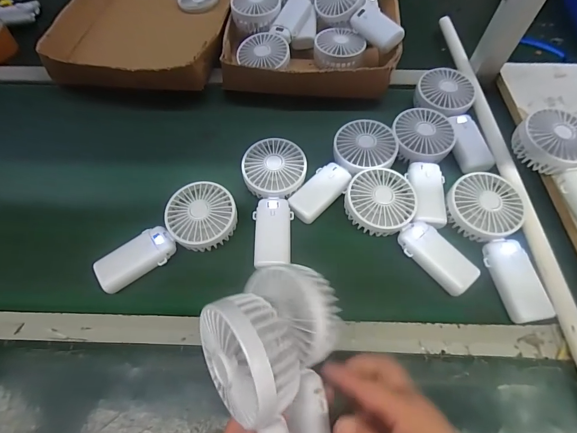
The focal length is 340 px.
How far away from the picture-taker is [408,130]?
0.499m

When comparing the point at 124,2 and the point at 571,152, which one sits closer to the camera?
the point at 571,152

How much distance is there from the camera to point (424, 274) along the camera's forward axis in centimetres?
42.6

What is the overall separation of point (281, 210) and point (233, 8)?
15.23 inches

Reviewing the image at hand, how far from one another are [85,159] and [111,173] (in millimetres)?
110

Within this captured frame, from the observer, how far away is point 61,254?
81.5cm

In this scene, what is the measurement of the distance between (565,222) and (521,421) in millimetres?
250

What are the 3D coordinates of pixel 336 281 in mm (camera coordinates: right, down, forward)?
(59, 80, 429)

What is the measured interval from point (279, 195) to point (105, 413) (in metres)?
0.303

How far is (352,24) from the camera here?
1.924 feet

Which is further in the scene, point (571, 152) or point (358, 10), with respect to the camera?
point (358, 10)

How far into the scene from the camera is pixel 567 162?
0.437 meters

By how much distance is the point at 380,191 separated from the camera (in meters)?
0.441

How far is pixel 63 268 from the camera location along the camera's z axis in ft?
2.708

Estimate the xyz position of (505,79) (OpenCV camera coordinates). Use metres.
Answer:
(0.347, -0.220, 0.561)

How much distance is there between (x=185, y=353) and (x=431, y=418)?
243 mm

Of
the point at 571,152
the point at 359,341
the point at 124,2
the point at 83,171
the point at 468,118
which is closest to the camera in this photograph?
the point at 359,341

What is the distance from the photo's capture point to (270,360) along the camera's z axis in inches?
8.81

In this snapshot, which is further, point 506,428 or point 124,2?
point 124,2

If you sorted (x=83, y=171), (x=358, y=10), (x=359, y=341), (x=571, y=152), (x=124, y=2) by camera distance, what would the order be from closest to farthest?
1. (x=359, y=341)
2. (x=571, y=152)
3. (x=358, y=10)
4. (x=124, y=2)
5. (x=83, y=171)

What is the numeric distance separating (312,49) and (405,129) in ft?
0.760

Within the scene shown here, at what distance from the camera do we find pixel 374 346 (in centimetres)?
38.7

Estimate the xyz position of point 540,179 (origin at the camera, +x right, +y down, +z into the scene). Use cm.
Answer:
(33.7, -5.1, 47.8)
